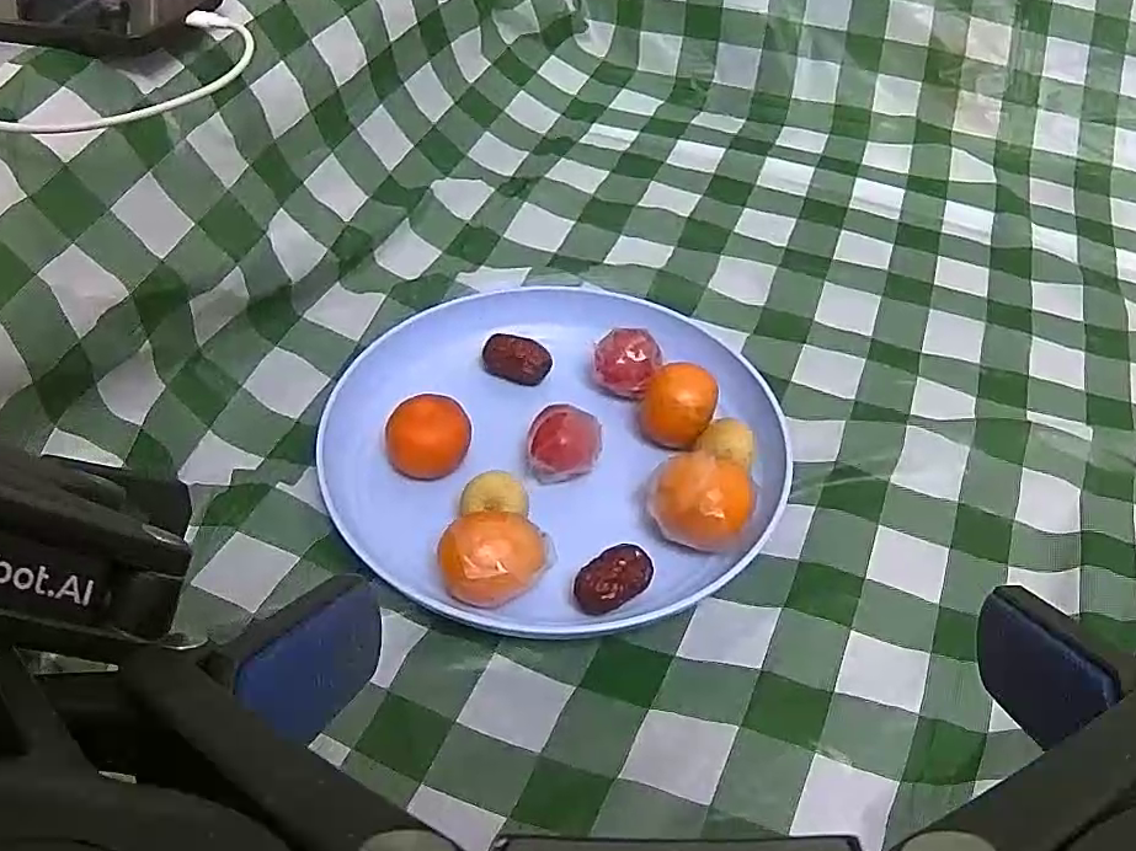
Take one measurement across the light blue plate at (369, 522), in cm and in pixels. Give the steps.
Real size ~ 20.2 cm
Edges: (316, 463), (795, 463)
Size in pixels = 795 - 316 = 479 px
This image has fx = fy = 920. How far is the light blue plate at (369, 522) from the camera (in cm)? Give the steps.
Distance from the camera = focal length * real size / size in pixels = 920 * 20.2 / 479 = 38.8 cm
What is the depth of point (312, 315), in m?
0.450
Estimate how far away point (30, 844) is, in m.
0.048
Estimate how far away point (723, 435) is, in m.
0.395
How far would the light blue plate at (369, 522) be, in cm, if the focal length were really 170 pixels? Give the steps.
Distance from the camera = focal length * real size / size in pixels = 170 * 20.2 / 479 = 7.2 cm
